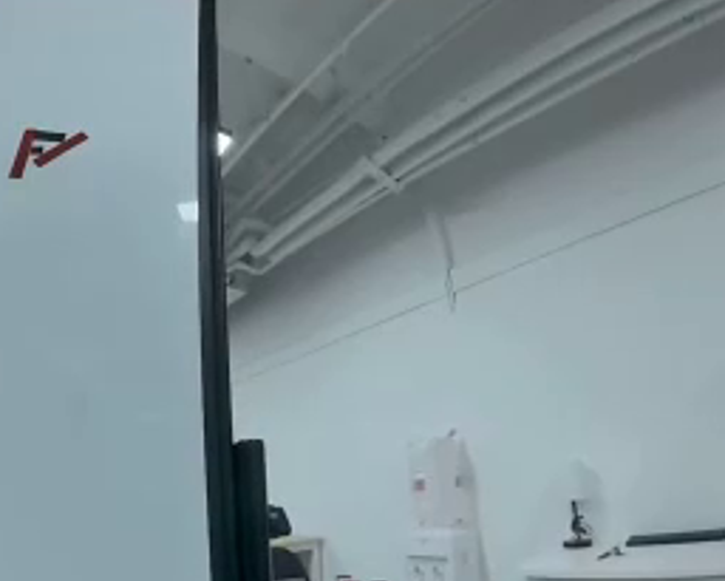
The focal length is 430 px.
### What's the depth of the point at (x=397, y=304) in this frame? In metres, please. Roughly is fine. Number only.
2.9

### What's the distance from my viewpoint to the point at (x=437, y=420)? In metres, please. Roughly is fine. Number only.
2.5

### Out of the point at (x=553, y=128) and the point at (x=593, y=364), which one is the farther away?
point at (x=553, y=128)

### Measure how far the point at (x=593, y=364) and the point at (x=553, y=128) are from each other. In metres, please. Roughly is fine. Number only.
1.3

